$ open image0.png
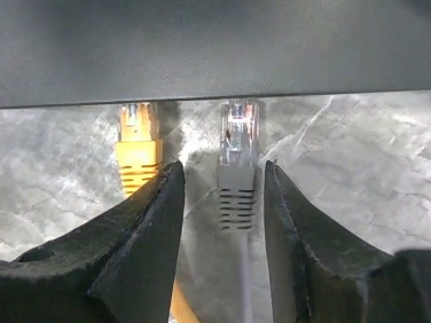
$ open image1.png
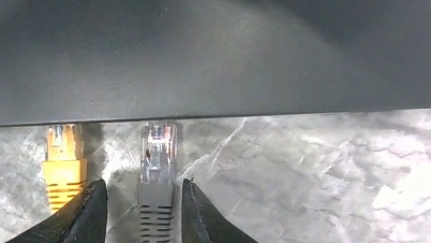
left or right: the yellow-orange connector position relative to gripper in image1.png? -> left
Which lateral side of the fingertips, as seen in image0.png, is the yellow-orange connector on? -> left
